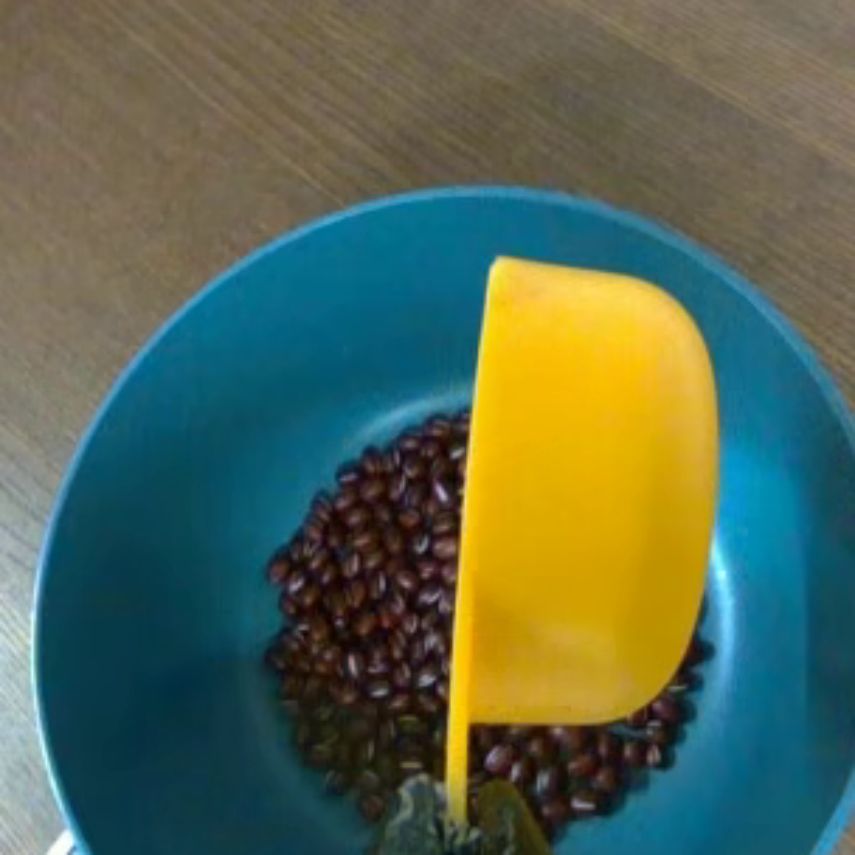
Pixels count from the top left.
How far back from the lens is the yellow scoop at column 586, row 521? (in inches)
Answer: The distance between the lens and the yellow scoop at column 586, row 521 is 4.0 in.
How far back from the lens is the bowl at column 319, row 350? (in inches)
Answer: The distance between the lens and the bowl at column 319, row 350 is 9.0 in.
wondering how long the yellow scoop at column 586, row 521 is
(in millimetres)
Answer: In real life, the yellow scoop at column 586, row 521 is about 54 mm long.
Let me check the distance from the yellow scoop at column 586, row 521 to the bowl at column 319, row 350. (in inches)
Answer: Taking depth into account, the yellow scoop at column 586, row 521 and the bowl at column 319, row 350 are 5.5 in apart.
